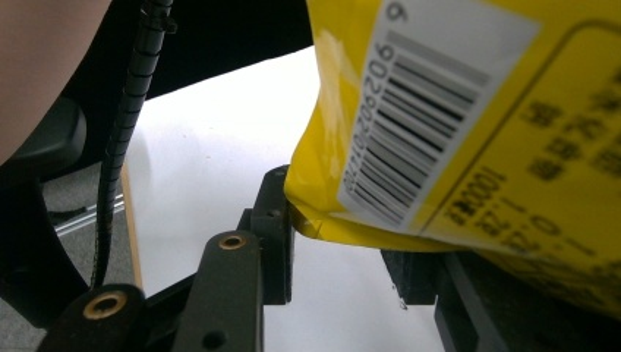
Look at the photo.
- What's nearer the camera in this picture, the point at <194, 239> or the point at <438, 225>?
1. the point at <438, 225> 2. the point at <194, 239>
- 1
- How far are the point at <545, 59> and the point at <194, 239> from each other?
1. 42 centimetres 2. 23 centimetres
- 2
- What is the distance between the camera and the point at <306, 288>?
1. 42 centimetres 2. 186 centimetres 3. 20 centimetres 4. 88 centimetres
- 3
